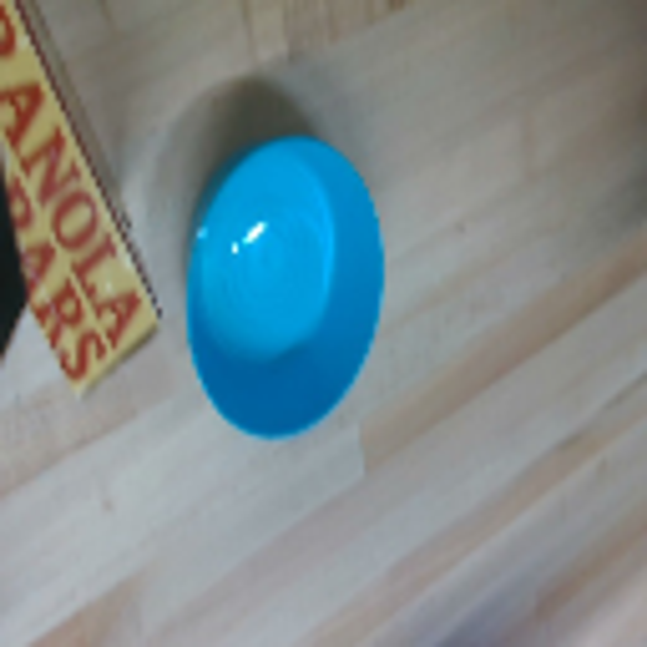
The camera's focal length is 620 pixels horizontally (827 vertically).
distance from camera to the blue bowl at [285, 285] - 15.1 inches
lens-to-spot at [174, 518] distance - 15.6 inches
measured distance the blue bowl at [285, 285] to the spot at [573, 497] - 12.9 inches
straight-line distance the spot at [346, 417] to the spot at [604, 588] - 13.5 inches
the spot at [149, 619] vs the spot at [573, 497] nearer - the spot at [149, 619]
